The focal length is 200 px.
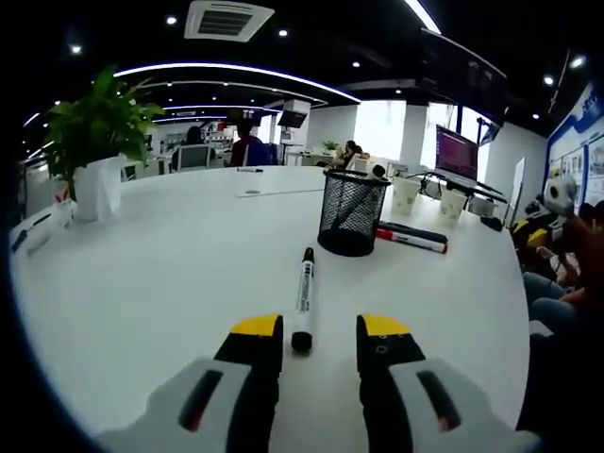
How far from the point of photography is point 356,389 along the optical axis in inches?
3.67

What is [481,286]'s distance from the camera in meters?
0.195

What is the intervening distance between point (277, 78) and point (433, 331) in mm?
5895

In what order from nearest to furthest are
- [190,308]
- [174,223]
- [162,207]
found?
[190,308], [174,223], [162,207]

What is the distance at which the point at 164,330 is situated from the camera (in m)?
0.106

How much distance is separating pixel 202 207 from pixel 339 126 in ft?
19.152

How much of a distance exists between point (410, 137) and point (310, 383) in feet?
17.217

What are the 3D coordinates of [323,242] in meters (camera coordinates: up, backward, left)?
(-0.017, -0.262, -0.010)

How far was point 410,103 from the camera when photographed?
394.9 centimetres

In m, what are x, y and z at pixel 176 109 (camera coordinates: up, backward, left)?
(3.715, -4.169, 4.316)

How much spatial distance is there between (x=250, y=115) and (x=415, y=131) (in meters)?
3.763

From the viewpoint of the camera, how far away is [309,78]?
372.0 centimetres

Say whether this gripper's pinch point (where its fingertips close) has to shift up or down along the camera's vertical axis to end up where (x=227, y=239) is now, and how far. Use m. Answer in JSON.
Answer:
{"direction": "up", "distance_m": 0.037}

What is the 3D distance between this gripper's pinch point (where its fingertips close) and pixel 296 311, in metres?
0.023

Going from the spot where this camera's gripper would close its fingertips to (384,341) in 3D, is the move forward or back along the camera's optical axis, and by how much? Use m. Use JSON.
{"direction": "back", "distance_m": 0.052}

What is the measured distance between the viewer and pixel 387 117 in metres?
4.457

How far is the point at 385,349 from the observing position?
6.7 centimetres

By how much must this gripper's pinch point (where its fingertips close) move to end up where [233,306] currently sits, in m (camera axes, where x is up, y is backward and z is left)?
(-0.015, -0.025, 0.067)

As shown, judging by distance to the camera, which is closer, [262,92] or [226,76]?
[226,76]

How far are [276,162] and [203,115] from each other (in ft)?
15.924

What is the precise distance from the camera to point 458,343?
11.9 centimetres

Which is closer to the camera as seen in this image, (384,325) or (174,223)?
(384,325)

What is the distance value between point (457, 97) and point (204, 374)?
1.163 meters

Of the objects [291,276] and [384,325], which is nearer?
[384,325]

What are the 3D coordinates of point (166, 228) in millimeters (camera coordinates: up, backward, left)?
(1, -258, 243)

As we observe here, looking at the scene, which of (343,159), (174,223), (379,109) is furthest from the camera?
(379,109)

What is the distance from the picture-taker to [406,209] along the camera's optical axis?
0.446 m
